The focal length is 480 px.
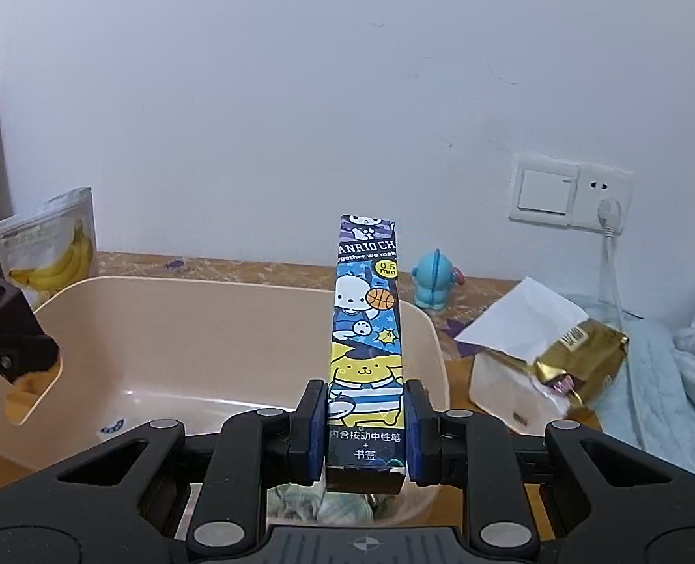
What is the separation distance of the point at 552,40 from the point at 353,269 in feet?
1.696

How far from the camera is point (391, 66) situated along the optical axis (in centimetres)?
54.6

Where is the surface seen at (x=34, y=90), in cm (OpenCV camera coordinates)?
(-47.9, -28.9, 58.2)

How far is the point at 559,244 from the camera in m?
0.629

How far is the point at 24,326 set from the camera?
203mm

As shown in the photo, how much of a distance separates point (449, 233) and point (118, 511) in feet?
2.009

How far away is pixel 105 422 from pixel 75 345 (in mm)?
74

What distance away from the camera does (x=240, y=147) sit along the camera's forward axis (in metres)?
0.609

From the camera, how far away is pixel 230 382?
1.336 ft

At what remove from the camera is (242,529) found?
59 millimetres

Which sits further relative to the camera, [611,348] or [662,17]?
[662,17]

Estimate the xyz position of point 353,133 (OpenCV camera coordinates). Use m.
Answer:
(0.006, -0.187, 0.589)

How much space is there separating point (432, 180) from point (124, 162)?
1.419 ft

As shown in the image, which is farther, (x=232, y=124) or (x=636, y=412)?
(x=232, y=124)

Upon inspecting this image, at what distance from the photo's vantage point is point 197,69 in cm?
56.4

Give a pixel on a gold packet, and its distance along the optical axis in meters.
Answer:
(579, 354), 0.385 meters

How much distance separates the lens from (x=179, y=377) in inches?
16.18

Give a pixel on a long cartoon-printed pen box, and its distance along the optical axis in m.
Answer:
[367,332], 0.143 m

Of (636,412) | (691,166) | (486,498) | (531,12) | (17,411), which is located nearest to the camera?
(486,498)
